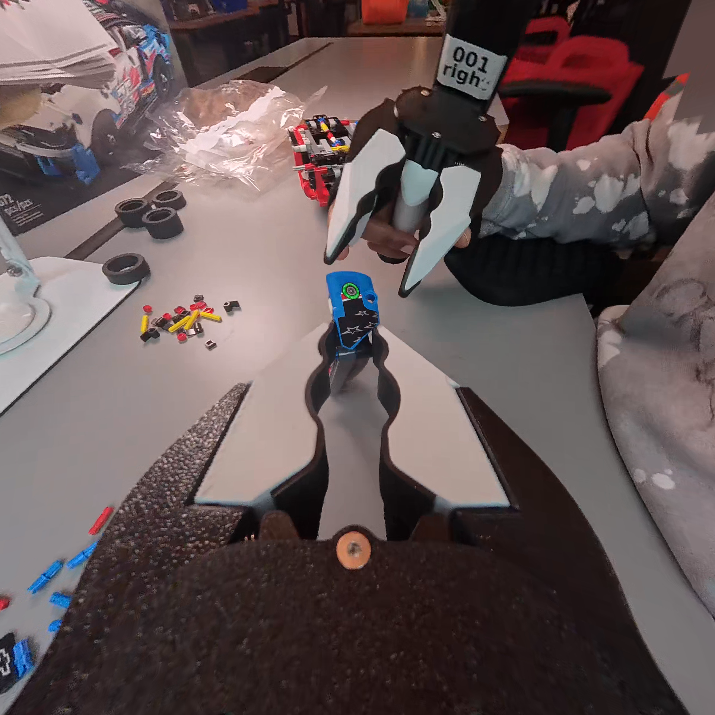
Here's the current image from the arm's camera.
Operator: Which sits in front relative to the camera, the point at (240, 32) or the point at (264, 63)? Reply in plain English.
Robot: The point at (264, 63) is the nearer one.
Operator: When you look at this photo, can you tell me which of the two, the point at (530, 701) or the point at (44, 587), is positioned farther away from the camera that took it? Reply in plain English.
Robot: The point at (44, 587) lies farther out.
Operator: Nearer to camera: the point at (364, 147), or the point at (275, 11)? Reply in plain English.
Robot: Closer: the point at (364, 147)
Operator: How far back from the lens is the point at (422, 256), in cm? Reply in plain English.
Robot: Roughly 16.5 centimetres.
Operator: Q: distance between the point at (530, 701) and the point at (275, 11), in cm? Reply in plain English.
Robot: That's roughly 481.2 centimetres.
